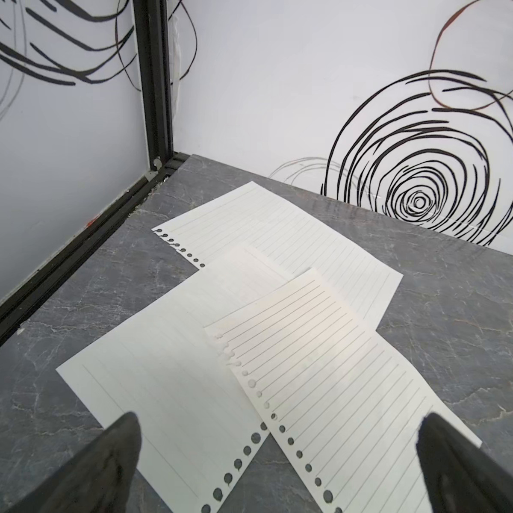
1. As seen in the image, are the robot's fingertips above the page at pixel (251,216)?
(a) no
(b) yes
a
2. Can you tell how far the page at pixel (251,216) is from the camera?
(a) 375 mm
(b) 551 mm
a
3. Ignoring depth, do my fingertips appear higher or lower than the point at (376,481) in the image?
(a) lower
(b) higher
b
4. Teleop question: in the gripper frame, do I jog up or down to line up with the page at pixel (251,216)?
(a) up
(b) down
b
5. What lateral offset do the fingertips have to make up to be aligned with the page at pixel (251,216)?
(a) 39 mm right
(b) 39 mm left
b
